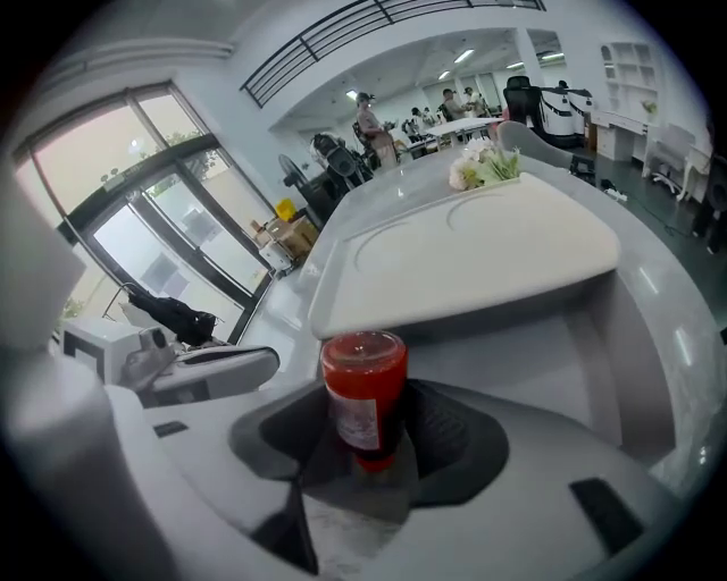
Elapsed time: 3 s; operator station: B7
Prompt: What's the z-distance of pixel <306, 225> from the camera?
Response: Around 2.44 m.

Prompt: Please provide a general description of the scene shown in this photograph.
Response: The photograph shows a bright indoor workspace seen through a wide-angle lens, with the gripper in the foreground. Several people are present in the background among desks and equipment, and glass doors stand on the left.

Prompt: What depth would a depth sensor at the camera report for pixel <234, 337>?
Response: Estimated at 2.04 m.

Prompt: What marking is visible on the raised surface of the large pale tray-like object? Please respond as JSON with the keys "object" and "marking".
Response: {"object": "pale tray-like object", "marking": "curved lines"}

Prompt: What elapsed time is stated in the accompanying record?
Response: 3 s

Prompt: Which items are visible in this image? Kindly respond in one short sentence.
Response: A container with red contents, a pale tray, flowers, cardboard boxes, a fan, chairs, desks and glass doors are visible.

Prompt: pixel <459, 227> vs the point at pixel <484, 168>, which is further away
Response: The point at pixel <484, 168> is further.

